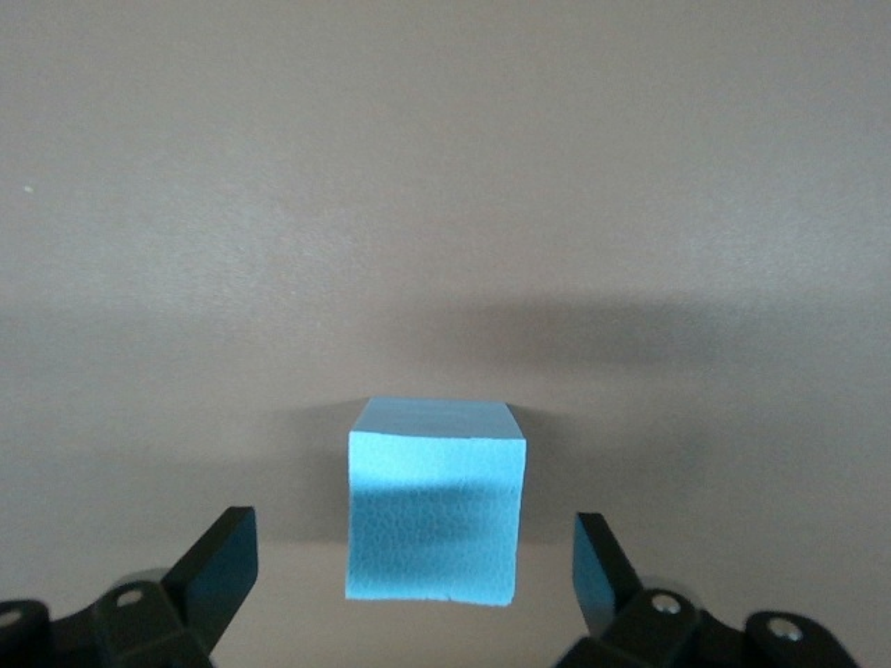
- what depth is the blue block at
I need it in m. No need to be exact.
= 0.17
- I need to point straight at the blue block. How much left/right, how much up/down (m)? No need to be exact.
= right: 0.01, then up: 0.01
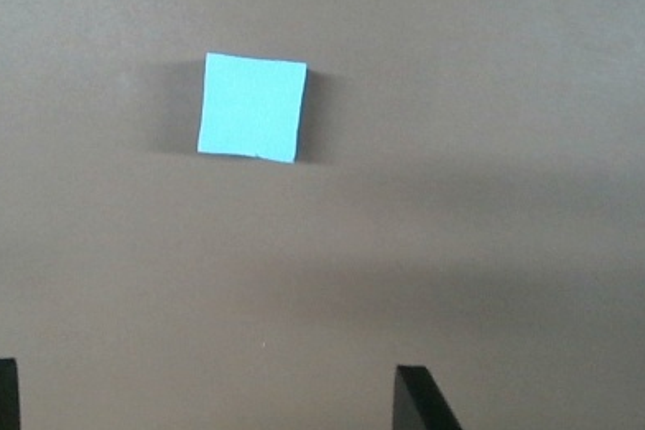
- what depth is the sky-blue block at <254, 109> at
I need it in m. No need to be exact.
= 0.38
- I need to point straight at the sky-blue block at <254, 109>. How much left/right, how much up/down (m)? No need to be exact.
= right: 0.01, then up: 0.07
